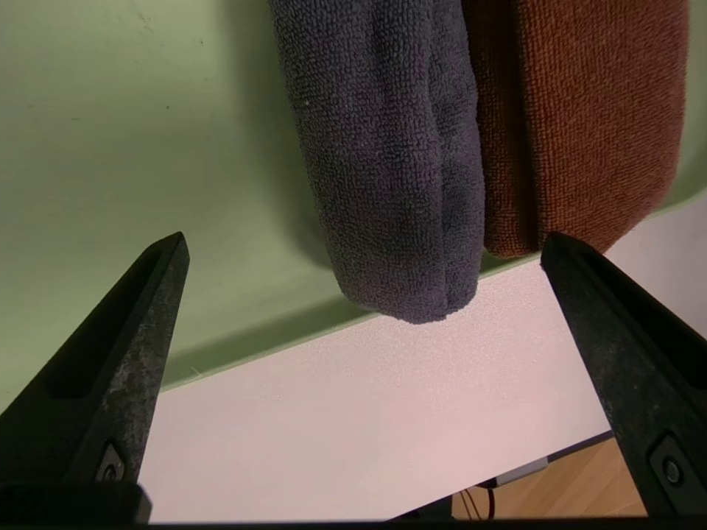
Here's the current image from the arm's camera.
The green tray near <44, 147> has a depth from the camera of 145 mm.
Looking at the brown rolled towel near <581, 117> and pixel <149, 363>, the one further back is the brown rolled towel near <581, 117>.
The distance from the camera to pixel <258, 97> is 157 mm.
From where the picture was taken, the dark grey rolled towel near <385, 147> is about 125 mm away.
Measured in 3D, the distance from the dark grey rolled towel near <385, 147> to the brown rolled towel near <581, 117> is 61 mm.
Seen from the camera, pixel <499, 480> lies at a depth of 274 mm.
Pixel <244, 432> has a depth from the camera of 211 mm.
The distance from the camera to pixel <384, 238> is 139 mm.
